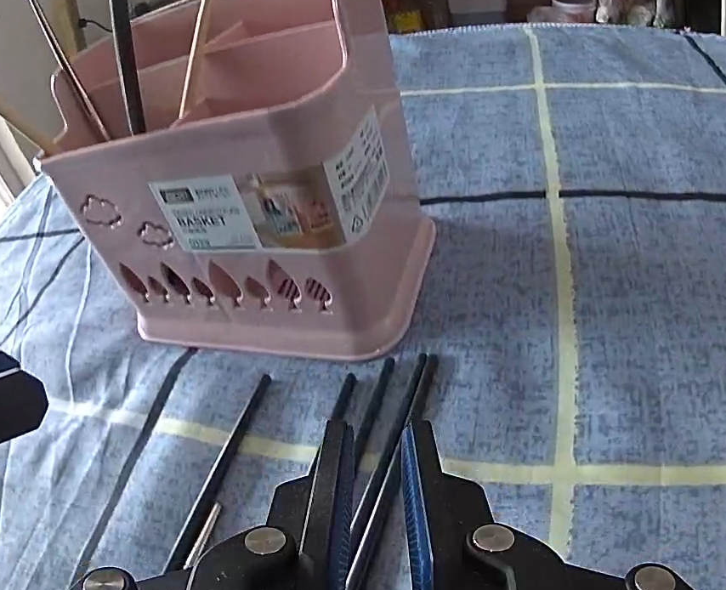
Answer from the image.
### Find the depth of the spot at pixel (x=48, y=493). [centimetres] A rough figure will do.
20

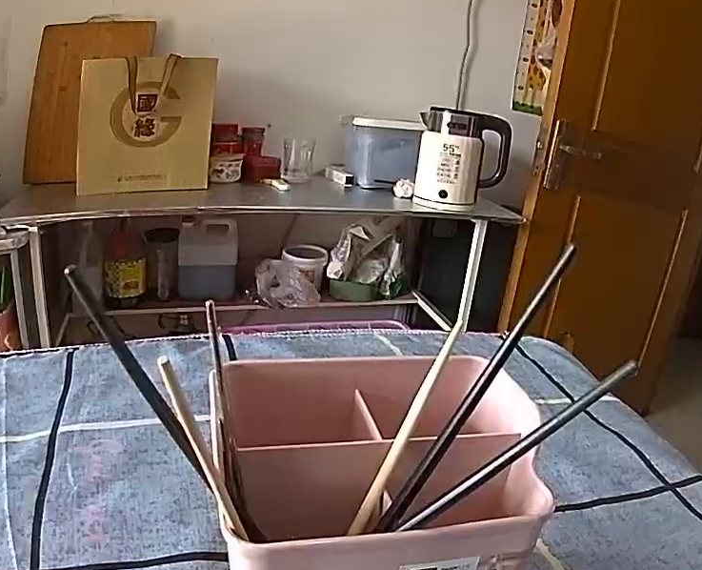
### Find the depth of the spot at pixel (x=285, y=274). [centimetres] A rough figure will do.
161

